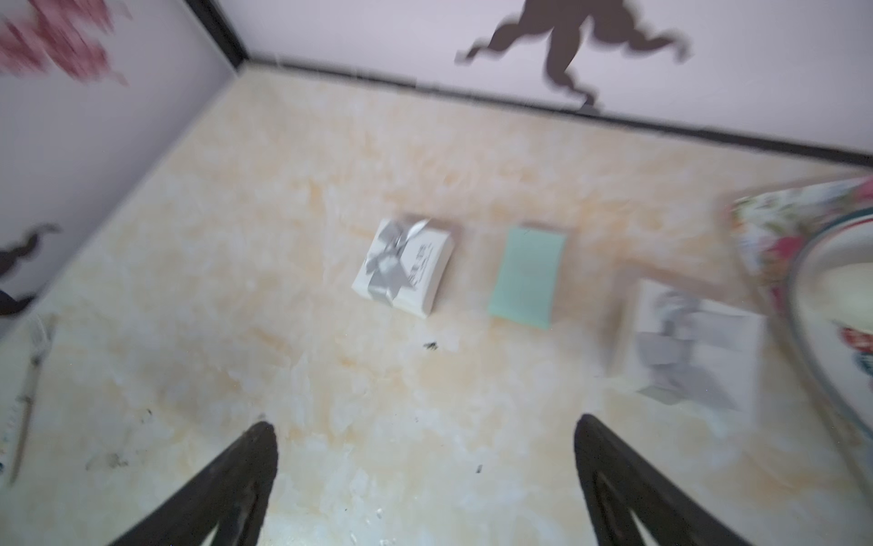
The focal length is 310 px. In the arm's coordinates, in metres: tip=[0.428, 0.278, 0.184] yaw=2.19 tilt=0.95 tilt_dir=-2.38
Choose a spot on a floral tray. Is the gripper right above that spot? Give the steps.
Floral tray: at (777, 219)
Spot straight below the gripper: (467, 434)
Error right in the image ≈ 0.275 m
Error up in the image ≈ 0.157 m
Image right, in the arm's axes = (cos(yaw), sin(yaw)) = (cos(2.19), sin(2.19)) = (-0.580, 0.814)
Image up, in the arm's axes = (-sin(yaw), cos(yaw)) = (-0.814, -0.580)
Move = error right × image right + error up × image up = 0.275 × (-0.580, 0.814) + 0.157 × (-0.814, -0.580) = (-0.287, 0.133) m
Goal = tip + move = (0.428, 0.278) + (-0.287, 0.133) = (0.141, 0.411) m
Distance to move = √((-0.287)² + 0.133²) = 0.316 m
Lined up (within 0.02 m)? 0.316 ≥ 0.02, so no
